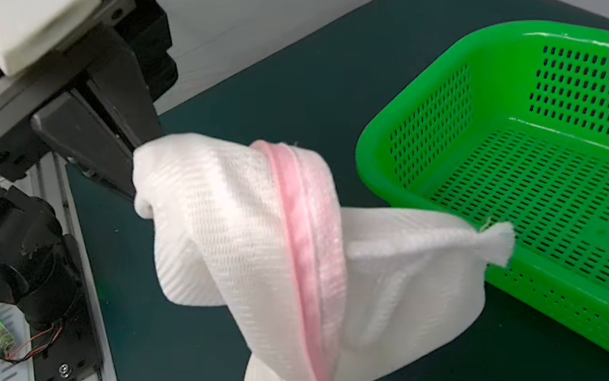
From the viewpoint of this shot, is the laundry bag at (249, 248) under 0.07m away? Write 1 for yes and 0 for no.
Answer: 0
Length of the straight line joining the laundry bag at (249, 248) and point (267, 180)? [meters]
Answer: 0.020
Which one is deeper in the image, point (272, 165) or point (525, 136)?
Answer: point (525, 136)
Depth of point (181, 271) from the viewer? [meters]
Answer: 0.141
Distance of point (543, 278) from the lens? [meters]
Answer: 0.373
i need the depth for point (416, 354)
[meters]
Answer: 0.175
